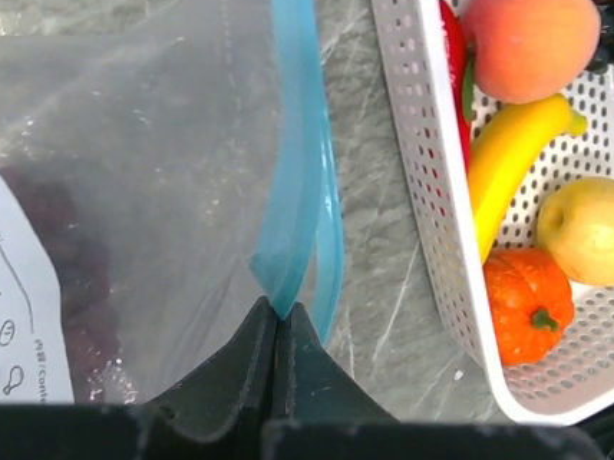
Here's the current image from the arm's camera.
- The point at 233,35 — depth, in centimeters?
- 30.4 centimeters, roughly.
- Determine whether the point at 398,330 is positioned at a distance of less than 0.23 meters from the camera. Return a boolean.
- False
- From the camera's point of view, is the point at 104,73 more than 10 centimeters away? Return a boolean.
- True
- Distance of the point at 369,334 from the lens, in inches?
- The camera is 15.1 inches from the point at 369,334.
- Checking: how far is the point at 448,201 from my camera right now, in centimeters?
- About 30.2 centimeters from the camera.
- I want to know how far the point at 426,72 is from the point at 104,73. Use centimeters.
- That's roughly 16.0 centimeters.
